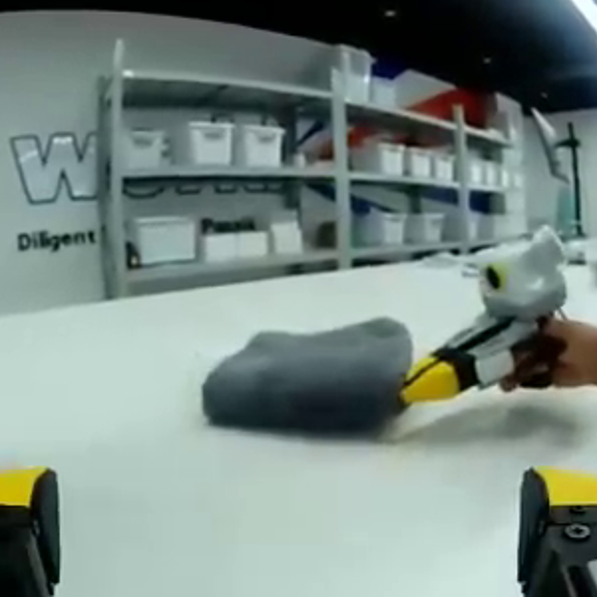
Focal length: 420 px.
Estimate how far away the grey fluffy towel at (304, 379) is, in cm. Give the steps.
Physical size ≈ 18.6 cm
Edges: (204, 386), (406, 372)
Size in pixels = √((406 − 204)² + (386 − 372)²) = 202 px
Depth = focal length × physical size ÷ size in pixels = 420 × 18.6 ÷ 202 = 38.7 cm
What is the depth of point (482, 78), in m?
4.193
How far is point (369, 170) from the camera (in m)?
3.173
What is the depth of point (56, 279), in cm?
245.5
